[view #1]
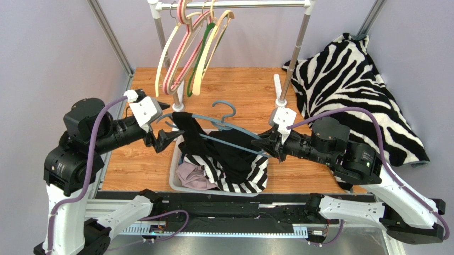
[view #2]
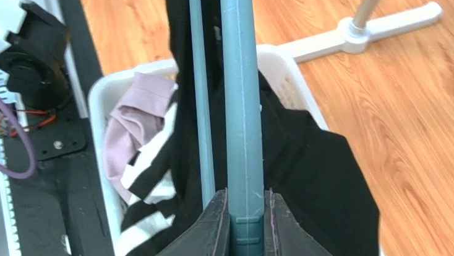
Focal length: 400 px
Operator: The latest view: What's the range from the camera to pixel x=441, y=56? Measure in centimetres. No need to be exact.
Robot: 69 centimeters
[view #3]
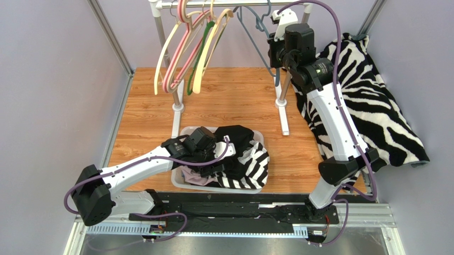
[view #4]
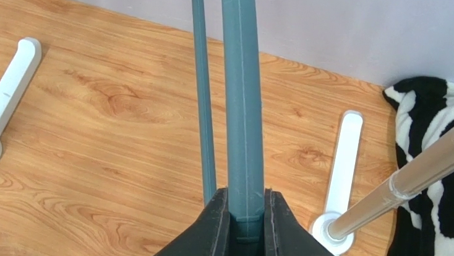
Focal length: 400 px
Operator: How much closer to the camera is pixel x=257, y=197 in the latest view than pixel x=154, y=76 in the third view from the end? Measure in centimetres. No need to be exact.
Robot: 36 centimeters
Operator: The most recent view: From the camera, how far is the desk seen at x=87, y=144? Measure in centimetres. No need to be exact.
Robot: 59 centimeters
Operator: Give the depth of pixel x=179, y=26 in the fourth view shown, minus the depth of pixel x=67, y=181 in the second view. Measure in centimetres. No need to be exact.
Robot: 14 centimeters
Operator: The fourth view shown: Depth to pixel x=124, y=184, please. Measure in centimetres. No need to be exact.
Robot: 57 centimeters
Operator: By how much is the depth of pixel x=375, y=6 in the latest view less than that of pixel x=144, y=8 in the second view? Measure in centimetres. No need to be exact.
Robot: 20 centimeters
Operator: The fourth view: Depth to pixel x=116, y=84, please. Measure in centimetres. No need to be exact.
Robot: 64 centimeters
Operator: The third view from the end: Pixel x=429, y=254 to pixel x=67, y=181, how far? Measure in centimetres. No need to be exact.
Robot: 50 centimeters
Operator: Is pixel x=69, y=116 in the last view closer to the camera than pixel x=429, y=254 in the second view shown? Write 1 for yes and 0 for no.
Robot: 0
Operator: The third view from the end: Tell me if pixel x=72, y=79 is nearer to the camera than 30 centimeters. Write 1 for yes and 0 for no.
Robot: 0
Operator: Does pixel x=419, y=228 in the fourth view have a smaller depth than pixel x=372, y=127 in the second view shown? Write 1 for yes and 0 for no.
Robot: 1
